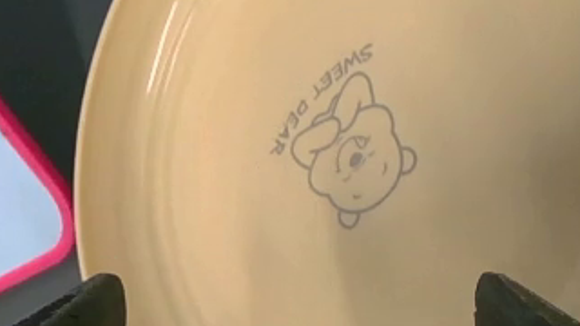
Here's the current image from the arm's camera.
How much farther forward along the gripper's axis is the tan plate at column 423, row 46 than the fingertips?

approximately 7.2 centimetres

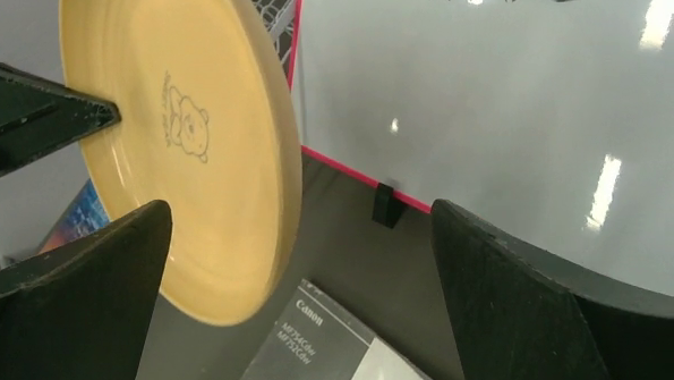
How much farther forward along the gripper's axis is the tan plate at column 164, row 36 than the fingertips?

approximately 10.4 centimetres

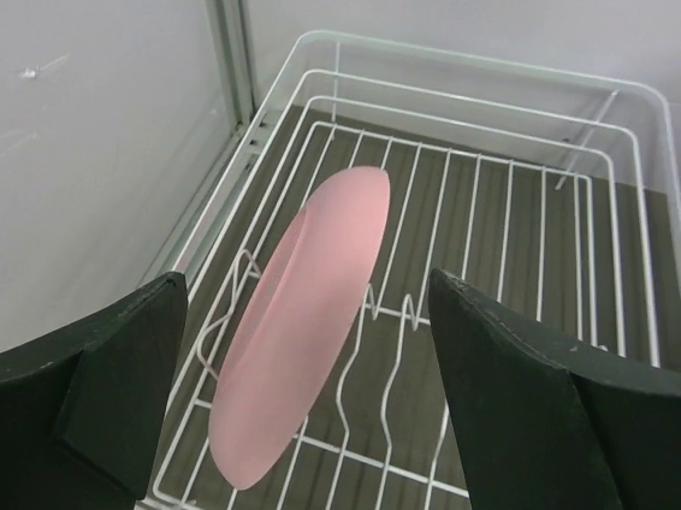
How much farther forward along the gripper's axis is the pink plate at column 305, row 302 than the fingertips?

approximately 2.4 centimetres

